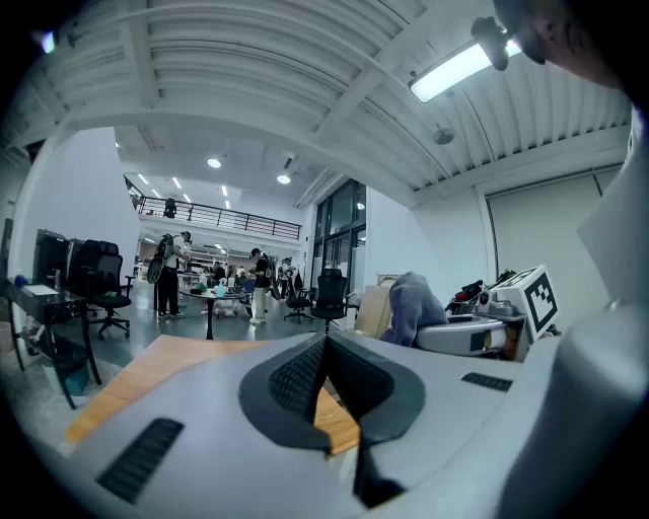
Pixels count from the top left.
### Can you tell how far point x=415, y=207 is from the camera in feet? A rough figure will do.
8 feet

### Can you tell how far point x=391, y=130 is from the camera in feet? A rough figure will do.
4 feet

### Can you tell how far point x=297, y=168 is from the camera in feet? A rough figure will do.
18 feet

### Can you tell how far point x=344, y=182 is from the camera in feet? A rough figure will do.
18 feet

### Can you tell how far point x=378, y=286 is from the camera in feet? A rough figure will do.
10 feet

